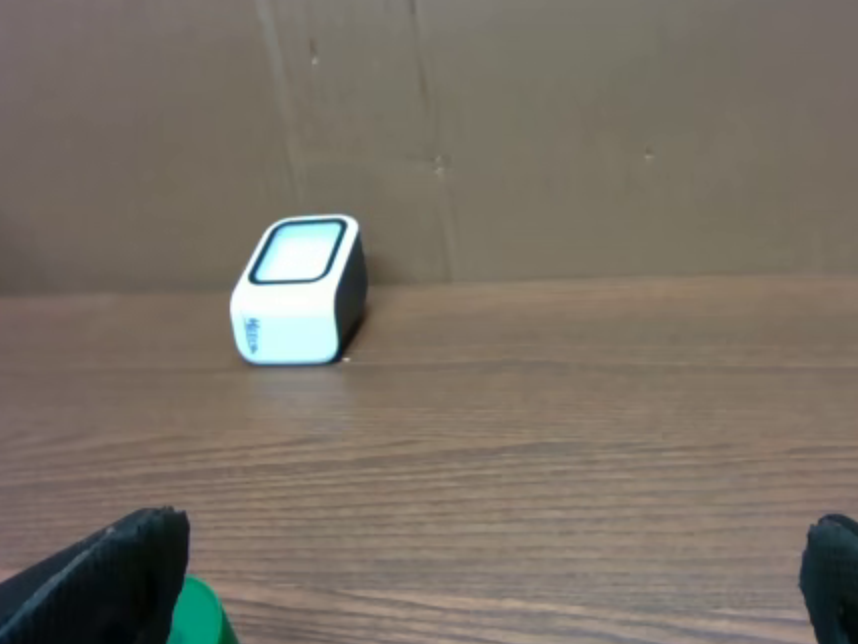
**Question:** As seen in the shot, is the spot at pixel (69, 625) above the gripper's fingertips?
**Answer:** No

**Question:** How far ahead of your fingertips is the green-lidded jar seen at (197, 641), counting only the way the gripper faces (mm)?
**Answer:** 68 millimetres

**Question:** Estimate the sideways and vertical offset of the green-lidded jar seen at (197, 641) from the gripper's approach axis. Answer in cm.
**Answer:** Left by 9.5 centimetres; down by 10.9 centimetres

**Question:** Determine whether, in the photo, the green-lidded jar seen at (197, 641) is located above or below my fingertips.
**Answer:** Below

